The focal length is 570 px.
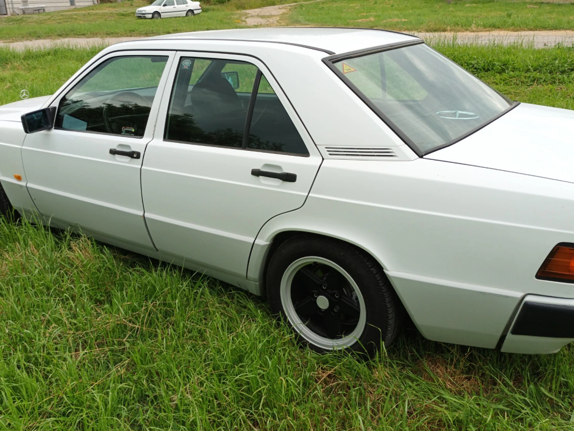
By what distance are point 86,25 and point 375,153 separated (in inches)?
1059

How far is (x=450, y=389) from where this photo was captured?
269 centimetres

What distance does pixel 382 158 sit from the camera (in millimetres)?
2560

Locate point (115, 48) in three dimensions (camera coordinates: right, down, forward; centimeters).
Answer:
(-111, -108, 366)

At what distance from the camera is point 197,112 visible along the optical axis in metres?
3.21

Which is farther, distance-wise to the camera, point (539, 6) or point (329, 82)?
point (539, 6)

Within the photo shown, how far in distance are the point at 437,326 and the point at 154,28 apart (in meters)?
24.5

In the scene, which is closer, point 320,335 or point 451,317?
point 451,317

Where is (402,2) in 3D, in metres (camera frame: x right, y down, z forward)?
(7.63, -14.06, 37.75)

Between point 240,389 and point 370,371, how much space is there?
62 cm

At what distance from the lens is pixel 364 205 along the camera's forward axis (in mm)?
2536

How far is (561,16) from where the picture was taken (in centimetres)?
2015

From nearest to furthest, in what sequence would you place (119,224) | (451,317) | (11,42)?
(451,317) → (119,224) → (11,42)

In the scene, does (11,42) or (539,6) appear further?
(539,6)

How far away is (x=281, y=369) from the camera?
2742mm

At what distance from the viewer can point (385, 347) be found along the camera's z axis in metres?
2.74

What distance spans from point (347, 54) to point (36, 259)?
2413 millimetres

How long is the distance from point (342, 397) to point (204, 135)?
5.04 ft

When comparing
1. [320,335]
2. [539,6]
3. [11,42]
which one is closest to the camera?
[320,335]

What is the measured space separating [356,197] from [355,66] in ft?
2.54

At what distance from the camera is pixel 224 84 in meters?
3.19

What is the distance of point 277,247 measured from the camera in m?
2.98

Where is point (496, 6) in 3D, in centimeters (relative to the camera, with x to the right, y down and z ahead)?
(1038, -1036, 2837)
